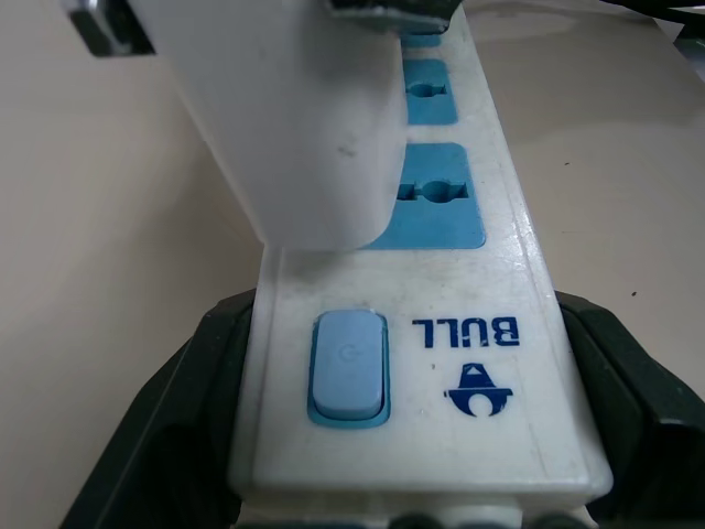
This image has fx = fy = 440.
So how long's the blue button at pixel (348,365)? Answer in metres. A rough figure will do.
It's 0.02 m long.
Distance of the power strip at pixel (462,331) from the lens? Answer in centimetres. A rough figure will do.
The power strip at pixel (462,331) sits about 7 cm away.
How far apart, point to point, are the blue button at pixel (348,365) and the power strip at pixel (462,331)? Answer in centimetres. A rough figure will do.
roughly 2 cm
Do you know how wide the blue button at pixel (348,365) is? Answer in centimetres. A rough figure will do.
1 cm, roughly.
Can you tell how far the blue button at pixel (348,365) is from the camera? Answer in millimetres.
Around 69 mm.
